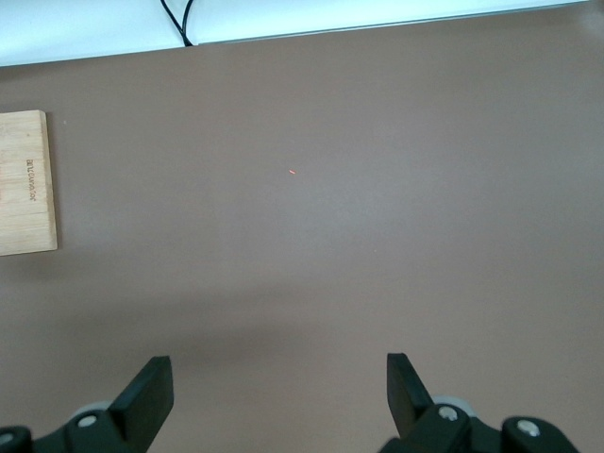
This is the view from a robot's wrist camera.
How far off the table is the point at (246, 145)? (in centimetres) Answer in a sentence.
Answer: Relative to the table, the height of the point at (246, 145) is 0.0 cm.
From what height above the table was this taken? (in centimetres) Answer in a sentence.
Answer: The lens's height over the table is 62.0 cm.
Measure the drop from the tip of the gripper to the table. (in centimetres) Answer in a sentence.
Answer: To bring its tips level with the table, the hand must descend 45.4 cm.
